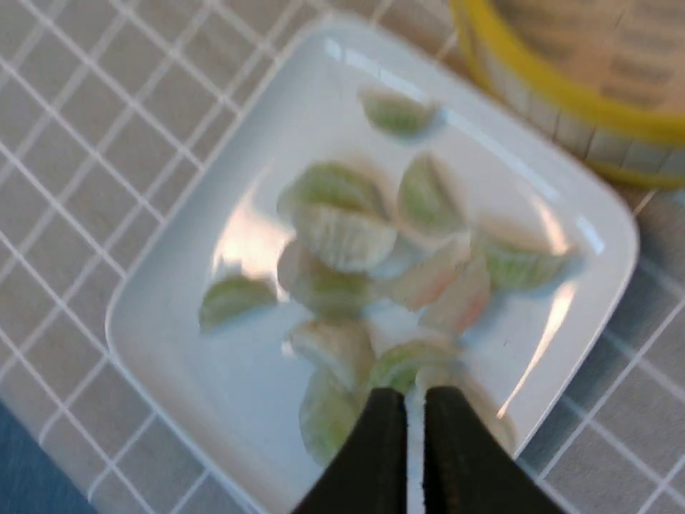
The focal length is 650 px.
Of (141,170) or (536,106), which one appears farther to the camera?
(141,170)

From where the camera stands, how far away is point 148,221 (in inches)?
16.35

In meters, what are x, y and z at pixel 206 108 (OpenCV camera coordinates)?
(-0.084, -0.093, 0.415)

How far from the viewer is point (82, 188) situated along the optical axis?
1.418 feet

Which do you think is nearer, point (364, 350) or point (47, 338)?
point (364, 350)

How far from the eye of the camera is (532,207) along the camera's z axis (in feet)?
1.12

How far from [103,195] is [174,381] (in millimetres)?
132

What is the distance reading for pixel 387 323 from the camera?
1.167ft

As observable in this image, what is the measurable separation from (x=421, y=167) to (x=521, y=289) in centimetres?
8.8

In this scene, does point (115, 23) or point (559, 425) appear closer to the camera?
point (559, 425)

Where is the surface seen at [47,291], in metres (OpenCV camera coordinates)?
(-0.186, 0.022, 0.427)

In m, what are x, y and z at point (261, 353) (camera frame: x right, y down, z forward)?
(-0.046, 0.055, 0.374)

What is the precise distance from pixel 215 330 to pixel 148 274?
0.169 feet

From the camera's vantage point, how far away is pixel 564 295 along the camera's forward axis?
13.02 inches

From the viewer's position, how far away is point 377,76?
37.0 cm

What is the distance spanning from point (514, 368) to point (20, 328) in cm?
30.8

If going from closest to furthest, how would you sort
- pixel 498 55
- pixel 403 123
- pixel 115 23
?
pixel 498 55, pixel 403 123, pixel 115 23

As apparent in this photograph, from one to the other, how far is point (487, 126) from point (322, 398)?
171 mm

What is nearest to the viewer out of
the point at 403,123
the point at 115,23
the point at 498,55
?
the point at 498,55

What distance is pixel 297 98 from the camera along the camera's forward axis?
386mm

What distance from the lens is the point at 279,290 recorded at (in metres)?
0.38

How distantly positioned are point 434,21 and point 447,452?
13.19 inches

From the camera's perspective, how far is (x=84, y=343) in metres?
0.41
